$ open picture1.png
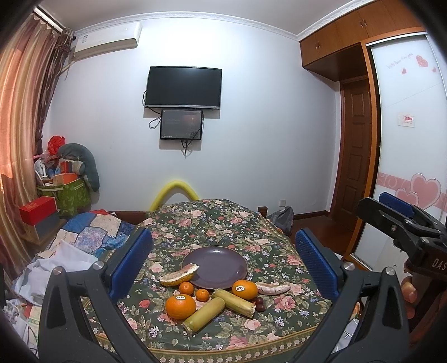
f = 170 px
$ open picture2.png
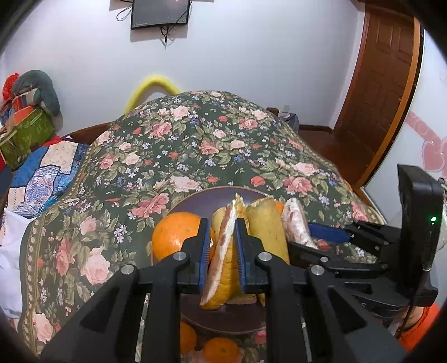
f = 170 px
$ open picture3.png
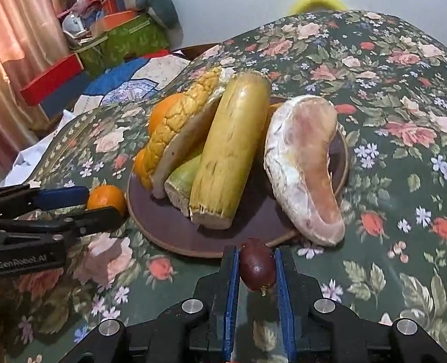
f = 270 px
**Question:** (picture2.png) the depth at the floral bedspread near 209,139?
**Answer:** The floral bedspread near 209,139 sits about 1.4 feet away.

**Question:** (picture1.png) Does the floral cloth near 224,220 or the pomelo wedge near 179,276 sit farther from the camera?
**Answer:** the floral cloth

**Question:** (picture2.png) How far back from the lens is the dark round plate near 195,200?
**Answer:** I'd say 0.8 feet.

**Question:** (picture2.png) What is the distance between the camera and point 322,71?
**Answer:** It's roughly 4.4 feet from the lens.

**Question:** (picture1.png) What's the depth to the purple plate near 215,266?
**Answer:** Looks like 1.6 feet.

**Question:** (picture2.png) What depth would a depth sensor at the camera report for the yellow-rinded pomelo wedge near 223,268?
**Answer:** About 0.4 feet from the camera.

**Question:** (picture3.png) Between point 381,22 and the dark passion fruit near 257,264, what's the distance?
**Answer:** Estimated: 2.0 feet.

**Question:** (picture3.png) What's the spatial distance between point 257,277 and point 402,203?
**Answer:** My estimate is 0.4 feet.

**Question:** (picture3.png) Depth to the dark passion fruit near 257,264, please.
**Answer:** I'd say 0.4 feet.

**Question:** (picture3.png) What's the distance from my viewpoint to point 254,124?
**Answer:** The camera is 0.6 feet from point 254,124.

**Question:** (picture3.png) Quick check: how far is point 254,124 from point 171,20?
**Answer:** Looks like 5.4 feet.

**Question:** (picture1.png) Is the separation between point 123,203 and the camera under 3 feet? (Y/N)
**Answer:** N

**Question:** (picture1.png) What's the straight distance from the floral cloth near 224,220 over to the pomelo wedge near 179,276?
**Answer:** About 1.6 feet apart.

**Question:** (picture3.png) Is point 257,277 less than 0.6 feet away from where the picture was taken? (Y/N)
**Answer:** Y

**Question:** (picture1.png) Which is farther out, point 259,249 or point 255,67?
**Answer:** That would be point 255,67.

